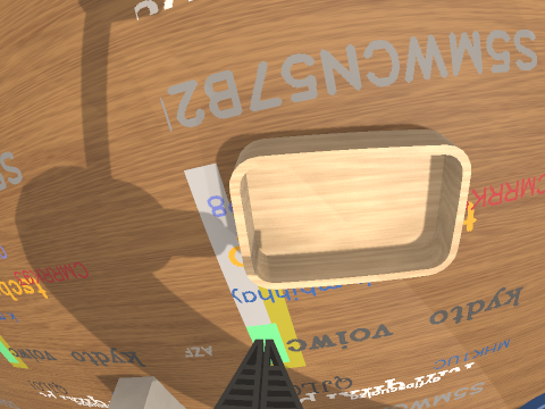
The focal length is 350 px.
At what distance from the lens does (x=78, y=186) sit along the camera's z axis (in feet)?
0.656

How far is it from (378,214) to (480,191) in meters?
0.070

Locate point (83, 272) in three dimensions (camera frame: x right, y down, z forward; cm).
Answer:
(-14.5, 5.1, 23.4)

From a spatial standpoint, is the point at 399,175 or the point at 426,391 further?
the point at 426,391

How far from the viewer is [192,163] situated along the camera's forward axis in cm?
19.0

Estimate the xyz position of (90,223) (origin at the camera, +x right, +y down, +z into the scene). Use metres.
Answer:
(-0.124, 0.013, 0.212)

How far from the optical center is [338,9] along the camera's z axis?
14.8 cm

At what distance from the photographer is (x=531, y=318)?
9.64 inches

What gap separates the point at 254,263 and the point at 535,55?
208mm

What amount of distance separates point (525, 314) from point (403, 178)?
0.198 metres

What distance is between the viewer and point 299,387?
0.944 feet

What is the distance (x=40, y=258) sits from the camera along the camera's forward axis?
0.231 m

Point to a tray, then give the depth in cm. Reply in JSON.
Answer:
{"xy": [349, 207], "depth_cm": 19.5}

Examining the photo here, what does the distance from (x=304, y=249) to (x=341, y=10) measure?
13.8 centimetres

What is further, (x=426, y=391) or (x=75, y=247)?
(x=426, y=391)

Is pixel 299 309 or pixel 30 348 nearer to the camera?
pixel 299 309

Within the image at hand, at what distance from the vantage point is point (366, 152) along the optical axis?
0.154 metres

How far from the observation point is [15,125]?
18.1cm
